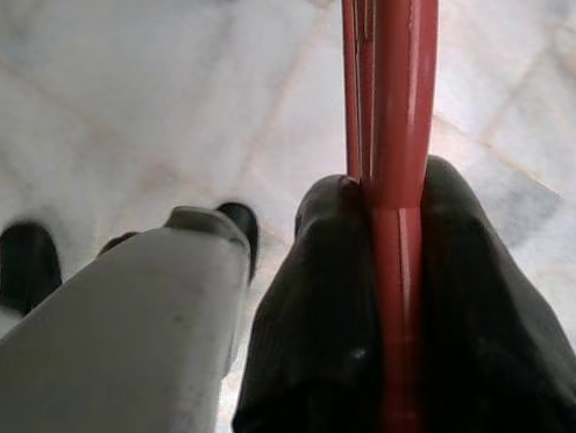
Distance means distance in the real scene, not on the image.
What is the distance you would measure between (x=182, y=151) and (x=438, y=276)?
58.2 cm

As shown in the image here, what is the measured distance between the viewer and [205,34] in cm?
60.4

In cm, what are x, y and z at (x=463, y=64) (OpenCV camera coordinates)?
(23.5, -20.4, 61.3)

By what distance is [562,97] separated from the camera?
0.62 metres

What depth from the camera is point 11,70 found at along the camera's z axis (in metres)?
0.61

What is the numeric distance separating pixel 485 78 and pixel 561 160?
0.15 metres

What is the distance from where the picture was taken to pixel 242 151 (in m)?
0.61

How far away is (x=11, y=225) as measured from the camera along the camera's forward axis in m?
0.62

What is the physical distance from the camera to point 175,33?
604 millimetres

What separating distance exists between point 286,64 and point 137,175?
240 mm

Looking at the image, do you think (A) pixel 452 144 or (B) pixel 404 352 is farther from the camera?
(A) pixel 452 144

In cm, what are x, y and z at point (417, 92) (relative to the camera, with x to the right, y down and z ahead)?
(1.8, -1.7, 6.4)

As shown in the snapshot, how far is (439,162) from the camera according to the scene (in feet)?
0.27

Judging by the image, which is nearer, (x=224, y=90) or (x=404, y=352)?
(x=404, y=352)

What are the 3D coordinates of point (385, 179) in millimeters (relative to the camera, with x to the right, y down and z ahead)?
(14, -5, 67)

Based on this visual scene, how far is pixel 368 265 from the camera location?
2.50 inches

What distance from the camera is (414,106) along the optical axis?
2.52 inches

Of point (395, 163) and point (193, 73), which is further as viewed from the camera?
point (193, 73)

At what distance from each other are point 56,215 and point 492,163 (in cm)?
57.7

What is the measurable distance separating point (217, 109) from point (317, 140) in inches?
5.32

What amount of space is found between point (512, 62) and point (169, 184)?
19.12 inches
